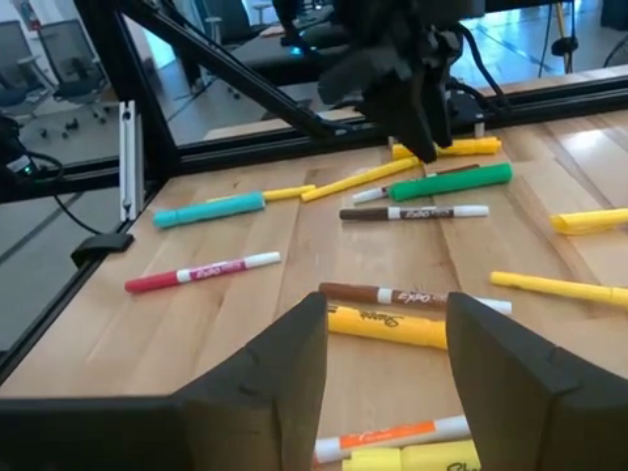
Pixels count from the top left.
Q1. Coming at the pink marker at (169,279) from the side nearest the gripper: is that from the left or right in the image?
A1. Right

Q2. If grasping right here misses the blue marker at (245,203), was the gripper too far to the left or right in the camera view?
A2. Right

